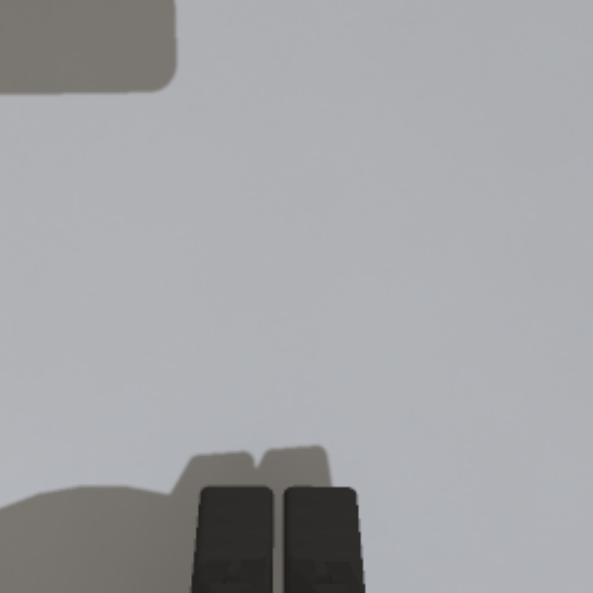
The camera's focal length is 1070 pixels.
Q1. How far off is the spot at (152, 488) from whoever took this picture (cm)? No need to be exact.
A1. 12 cm

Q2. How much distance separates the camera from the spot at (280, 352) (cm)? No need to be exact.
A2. 13 cm

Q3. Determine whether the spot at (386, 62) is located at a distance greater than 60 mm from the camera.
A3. yes

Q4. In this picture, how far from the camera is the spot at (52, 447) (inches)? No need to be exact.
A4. 5 in

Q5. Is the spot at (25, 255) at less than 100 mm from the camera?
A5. no

